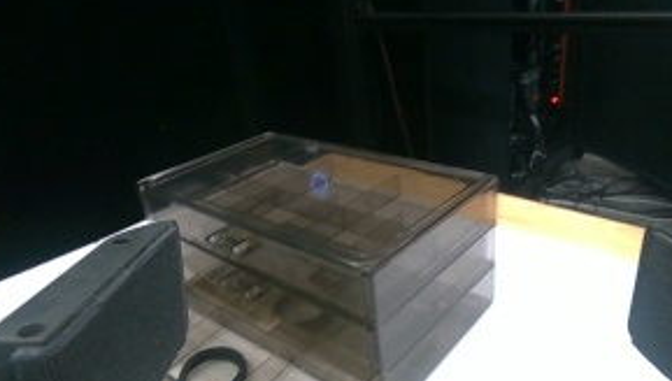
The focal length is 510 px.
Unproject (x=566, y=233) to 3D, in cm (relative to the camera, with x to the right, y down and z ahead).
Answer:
(22.0, 4.1, 47.3)

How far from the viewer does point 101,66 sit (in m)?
1.167

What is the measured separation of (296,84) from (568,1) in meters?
1.216

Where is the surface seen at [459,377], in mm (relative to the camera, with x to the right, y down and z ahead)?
(78, 118, 312)

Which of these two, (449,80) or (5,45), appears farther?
(449,80)

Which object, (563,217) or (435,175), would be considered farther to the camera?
(563,217)

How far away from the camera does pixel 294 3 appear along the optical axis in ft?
4.987

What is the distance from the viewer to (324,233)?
13.48 inches

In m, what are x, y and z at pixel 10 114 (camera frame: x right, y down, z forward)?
(-0.666, -0.154, 1.056)

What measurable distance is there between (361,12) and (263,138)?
3.884 feet

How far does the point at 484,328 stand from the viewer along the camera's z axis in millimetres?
352

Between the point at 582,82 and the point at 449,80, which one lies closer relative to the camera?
the point at 449,80

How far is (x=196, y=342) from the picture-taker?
0.367m

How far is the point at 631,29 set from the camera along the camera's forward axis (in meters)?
1.011

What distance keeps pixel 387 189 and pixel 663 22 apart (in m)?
0.907

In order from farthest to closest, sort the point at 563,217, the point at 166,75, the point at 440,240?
the point at 166,75 > the point at 563,217 > the point at 440,240

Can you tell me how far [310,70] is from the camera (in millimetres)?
1623

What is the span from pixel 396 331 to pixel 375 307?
1.13 inches

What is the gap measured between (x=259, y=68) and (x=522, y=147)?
3.546ft

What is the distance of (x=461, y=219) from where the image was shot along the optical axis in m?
0.306

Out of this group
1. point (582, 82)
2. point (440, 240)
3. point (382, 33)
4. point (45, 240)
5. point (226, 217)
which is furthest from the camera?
point (582, 82)

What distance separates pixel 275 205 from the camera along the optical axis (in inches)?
15.47

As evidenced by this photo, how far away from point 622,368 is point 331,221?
0.208m
